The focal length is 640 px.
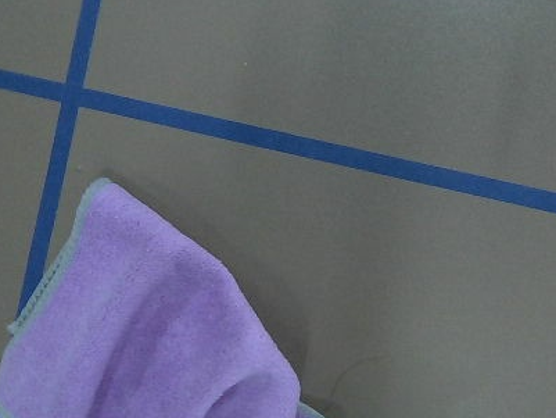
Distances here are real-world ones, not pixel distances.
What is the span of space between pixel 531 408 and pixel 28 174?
29.5 centimetres

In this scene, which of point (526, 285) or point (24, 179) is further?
point (24, 179)

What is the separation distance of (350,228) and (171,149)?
0.342 ft

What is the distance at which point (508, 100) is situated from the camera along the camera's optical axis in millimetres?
320

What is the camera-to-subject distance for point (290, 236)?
338 mm

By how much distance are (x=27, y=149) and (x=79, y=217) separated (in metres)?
0.055

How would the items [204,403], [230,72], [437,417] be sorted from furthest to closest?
[230,72]
[437,417]
[204,403]

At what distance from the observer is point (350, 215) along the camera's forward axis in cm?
33.2

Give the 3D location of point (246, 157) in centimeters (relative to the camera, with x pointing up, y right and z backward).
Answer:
(2.7, -1.7, -34.3)

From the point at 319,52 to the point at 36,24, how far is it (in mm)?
154

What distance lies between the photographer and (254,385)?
0.306 meters

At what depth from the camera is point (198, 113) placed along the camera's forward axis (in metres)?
0.347

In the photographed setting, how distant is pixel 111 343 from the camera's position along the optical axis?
1.080 ft

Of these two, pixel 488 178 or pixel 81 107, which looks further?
pixel 81 107

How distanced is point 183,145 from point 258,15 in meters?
0.078

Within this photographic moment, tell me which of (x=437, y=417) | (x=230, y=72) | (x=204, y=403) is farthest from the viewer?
(x=230, y=72)

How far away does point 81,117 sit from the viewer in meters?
0.358

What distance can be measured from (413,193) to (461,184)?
0.024 meters

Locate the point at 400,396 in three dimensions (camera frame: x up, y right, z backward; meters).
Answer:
(-0.098, 0.064, -0.326)

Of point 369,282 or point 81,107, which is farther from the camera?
point 81,107

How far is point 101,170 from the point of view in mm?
356

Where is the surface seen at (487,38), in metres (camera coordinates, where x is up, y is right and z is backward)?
(0.086, 0.105, -0.322)

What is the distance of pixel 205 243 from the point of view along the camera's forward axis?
34.6 centimetres
